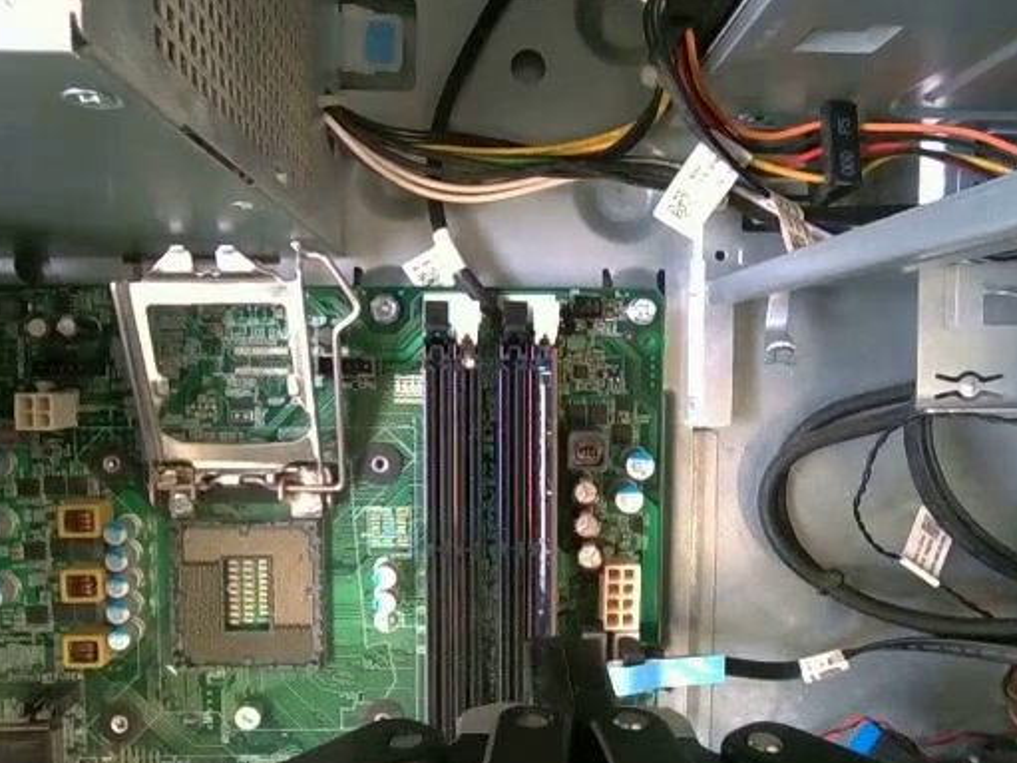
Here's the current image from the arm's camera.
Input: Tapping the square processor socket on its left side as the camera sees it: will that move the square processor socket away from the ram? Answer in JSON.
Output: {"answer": "no"}
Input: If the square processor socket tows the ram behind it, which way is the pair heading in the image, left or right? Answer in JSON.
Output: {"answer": "left"}
